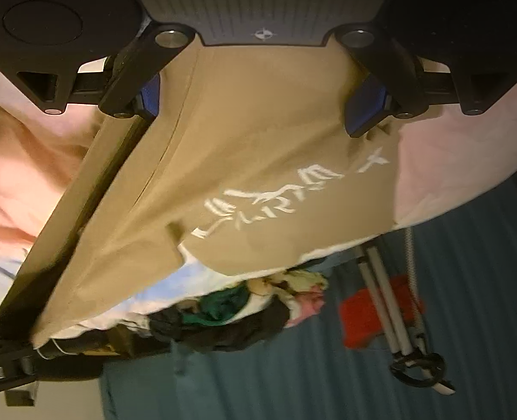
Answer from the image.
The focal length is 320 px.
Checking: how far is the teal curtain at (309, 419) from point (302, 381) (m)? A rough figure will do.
0.20 m.
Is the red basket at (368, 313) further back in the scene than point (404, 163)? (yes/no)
Yes.
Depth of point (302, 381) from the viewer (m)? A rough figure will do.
1.37 m.
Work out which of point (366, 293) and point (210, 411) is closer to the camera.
Point (366, 293).
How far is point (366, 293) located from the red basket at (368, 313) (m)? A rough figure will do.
0.08 m.
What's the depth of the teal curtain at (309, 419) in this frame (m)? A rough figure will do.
1.28 m.
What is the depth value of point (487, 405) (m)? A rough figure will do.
1.07 m.
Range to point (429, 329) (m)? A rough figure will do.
1.31 m.
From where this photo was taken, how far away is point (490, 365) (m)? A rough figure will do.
1.15 m.
